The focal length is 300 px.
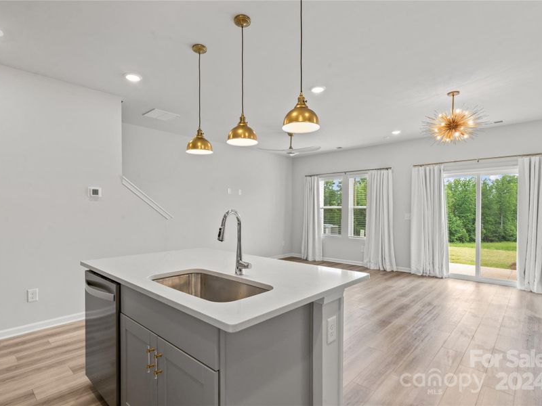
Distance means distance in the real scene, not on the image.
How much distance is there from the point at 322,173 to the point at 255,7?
18.4ft

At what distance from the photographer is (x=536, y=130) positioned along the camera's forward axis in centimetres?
491

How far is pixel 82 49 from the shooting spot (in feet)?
8.73

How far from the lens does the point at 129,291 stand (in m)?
1.71

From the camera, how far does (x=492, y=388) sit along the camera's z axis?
2.26 metres

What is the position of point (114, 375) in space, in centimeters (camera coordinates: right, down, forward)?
(-97, 106, 182)

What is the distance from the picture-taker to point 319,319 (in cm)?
153

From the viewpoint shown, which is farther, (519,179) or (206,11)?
(519,179)

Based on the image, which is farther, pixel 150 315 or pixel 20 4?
pixel 20 4

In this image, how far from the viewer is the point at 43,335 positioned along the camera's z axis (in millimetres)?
3006

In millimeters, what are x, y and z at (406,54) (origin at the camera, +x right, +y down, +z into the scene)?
(1259, -1383, 2820)

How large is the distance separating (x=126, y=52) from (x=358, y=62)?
2.20m

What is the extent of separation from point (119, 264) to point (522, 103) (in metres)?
5.15

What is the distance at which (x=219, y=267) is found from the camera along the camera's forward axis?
6.87 ft

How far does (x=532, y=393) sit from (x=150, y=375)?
2632 mm

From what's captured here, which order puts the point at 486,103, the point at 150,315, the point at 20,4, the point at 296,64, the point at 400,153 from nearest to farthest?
1. the point at 150,315
2. the point at 20,4
3. the point at 296,64
4. the point at 486,103
5. the point at 400,153

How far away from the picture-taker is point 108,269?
1934 millimetres

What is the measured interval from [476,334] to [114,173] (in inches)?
176

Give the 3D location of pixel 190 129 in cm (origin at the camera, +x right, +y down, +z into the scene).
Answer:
(-145, -131, 530)

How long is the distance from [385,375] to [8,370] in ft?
9.94

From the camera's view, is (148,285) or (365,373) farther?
(365,373)

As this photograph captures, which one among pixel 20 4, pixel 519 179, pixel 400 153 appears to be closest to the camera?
pixel 20 4

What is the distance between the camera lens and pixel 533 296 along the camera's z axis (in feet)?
14.9
